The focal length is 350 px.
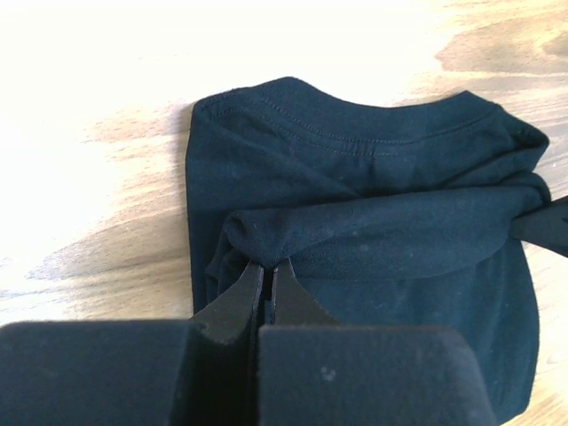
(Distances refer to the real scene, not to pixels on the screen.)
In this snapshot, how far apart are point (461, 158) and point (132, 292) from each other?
214 mm

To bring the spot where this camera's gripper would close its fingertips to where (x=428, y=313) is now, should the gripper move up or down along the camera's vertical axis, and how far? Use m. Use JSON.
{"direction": "down", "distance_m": 0.046}

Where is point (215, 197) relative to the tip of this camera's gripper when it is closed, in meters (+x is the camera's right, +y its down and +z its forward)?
(-0.028, -0.026, 0.017)

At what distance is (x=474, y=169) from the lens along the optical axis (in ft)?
0.75

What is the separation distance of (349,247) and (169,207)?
0.306ft

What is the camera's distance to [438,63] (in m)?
0.22

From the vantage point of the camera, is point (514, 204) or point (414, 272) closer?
point (414, 272)

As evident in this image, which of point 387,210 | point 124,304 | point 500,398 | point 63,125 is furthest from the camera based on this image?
point 500,398

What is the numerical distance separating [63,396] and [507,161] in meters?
0.28

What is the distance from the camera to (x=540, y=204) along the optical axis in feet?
0.82

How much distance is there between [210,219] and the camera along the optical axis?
0.17 meters

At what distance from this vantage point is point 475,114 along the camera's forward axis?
0.749 ft

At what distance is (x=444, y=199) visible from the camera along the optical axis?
0.21 meters

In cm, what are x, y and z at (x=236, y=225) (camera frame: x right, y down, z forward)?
(-2.2, 0.3, 15.4)

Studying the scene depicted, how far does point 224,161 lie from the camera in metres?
0.17

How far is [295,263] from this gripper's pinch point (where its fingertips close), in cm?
2.7

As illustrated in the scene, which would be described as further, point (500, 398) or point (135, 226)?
point (500, 398)

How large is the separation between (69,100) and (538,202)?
29.4 centimetres

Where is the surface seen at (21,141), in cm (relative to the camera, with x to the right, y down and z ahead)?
(-10.5, -3.0, 13.7)

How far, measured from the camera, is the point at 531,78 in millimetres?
255

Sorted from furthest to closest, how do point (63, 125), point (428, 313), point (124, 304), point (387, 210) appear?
point (428, 313) → point (387, 210) → point (124, 304) → point (63, 125)

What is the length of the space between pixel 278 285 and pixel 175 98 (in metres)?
0.10

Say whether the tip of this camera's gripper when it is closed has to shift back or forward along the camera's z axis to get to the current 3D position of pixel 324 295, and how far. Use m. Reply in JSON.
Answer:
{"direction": "forward", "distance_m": 0.043}

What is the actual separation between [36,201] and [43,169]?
14mm

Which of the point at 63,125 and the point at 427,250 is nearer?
the point at 63,125

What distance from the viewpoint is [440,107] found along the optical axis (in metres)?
0.22

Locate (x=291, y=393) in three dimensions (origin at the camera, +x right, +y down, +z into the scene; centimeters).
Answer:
(0.0, 1.5, 3.0)
